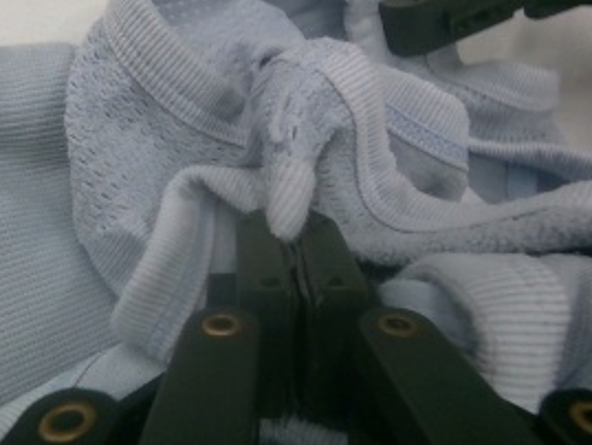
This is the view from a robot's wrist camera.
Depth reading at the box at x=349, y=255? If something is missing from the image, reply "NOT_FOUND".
NOT_FOUND
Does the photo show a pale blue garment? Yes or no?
Yes.
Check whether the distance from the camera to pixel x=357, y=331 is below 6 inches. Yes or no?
Yes.
